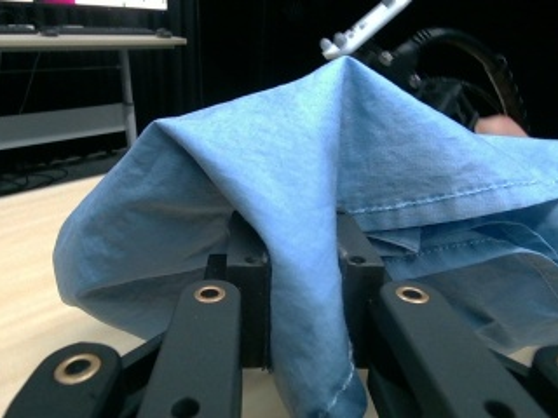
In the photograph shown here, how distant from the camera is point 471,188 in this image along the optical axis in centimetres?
10.4

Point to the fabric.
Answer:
[339, 175]

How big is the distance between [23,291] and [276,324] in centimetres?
30.3

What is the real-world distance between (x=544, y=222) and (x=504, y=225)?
1.2 centimetres

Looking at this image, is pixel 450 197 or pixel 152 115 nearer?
pixel 450 197

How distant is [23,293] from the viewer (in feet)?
0.961

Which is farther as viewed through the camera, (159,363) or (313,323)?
(313,323)

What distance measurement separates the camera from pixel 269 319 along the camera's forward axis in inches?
3.23

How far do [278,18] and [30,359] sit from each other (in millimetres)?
1570

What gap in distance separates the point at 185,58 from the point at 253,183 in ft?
8.757

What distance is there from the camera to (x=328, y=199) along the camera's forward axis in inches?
3.60

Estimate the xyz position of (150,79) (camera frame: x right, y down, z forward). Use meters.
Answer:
(-0.826, -0.836, 2.381)

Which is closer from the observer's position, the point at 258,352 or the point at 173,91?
the point at 258,352

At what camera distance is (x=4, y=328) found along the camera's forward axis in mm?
261

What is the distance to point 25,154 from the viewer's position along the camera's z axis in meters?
2.089

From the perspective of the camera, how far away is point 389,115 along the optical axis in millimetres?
110

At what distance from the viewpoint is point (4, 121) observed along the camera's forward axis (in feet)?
5.428

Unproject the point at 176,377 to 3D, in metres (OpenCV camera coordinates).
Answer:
(-0.014, 0.023, 0.051)
